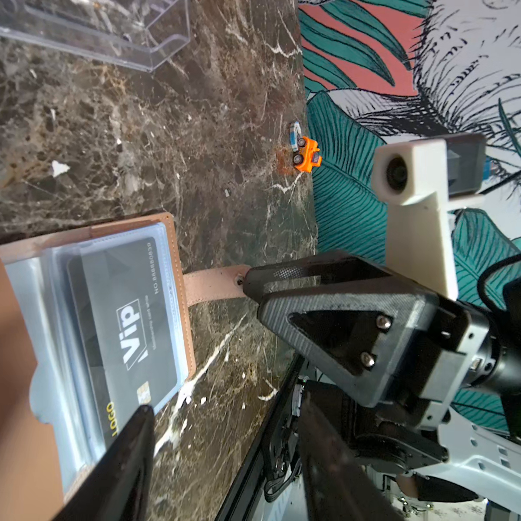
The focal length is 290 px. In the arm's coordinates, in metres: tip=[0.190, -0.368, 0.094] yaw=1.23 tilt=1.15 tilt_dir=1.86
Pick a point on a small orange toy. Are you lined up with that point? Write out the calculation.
Small orange toy: pixel (306, 158)
Going straight down, the gripper lands at: (90, 384)
Offset right in the picture ≈ 0.324 m
Offset up in the picture ≈ 0.209 m
Picture right, in the arm's axes = (cos(yaw), sin(yaw)) = (cos(1.23), sin(1.23)) = (0.334, 0.942)
Picture up, in the arm's axes = (-sin(yaw), cos(yaw)) = (-0.942, 0.334)
Move = offset right × picture right + offset up × picture up = 0.324 × (0.334, 0.942) + 0.209 × (-0.942, 0.334) = (-0.089, 0.375) m
Goal = tip + move = (0.190, -0.368) + (-0.089, 0.375) = (0.101, 0.007) m
Length of the move = √((-0.089)² + 0.375²) = 0.385 m
Lined up (within 0.02 m)? 0.385 ≥ 0.02, so no
